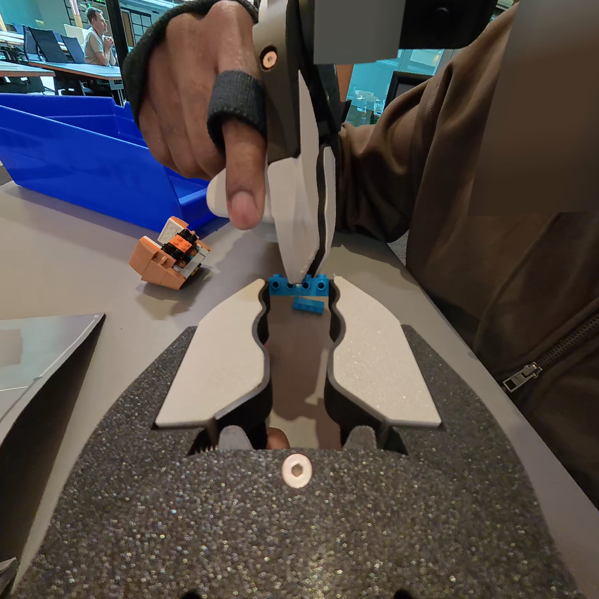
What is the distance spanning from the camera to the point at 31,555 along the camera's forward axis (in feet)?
0.360

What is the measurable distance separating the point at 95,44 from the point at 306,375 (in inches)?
223.62

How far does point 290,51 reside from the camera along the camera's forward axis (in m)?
0.100

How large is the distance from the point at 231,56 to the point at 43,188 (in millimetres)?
399

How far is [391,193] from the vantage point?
1.152 ft

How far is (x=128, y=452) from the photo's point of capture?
0.185 feet

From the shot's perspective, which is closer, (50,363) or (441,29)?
(441,29)

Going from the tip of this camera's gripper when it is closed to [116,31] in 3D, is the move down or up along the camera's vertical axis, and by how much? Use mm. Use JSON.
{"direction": "up", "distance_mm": 1103}

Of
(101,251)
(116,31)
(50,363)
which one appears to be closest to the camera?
(50,363)

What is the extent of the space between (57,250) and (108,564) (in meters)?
0.335

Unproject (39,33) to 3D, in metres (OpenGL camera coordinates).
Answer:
(-3.093, 3.164, -2.990)

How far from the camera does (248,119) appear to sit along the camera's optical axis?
0.107m

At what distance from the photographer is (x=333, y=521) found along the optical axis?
0.043 m

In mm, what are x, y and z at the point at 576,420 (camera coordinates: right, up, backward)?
(197, -86, -179)

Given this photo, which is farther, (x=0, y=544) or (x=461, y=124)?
(x=461, y=124)

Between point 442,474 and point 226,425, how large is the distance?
0.049m

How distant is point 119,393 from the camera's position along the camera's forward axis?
0.167 meters

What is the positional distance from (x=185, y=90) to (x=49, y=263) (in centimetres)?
23.9

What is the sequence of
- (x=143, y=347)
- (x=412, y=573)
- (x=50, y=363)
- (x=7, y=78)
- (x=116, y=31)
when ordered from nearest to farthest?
1. (x=412, y=573)
2. (x=50, y=363)
3. (x=143, y=347)
4. (x=116, y=31)
5. (x=7, y=78)

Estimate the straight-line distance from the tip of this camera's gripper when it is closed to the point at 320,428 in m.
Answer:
0.103

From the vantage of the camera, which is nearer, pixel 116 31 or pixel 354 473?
pixel 354 473

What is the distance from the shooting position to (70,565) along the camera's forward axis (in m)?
0.039

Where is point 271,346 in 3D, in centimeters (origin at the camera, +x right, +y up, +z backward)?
(-2.4, -4.1, -22.0)

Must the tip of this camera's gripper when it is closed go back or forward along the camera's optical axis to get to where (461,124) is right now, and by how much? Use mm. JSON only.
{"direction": "forward", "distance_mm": 109}

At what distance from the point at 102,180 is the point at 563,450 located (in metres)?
0.509

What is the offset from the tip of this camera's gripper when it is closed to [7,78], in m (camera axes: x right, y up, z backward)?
(-2.164, 1.629, -1.718)

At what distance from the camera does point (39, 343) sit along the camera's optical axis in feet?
0.553
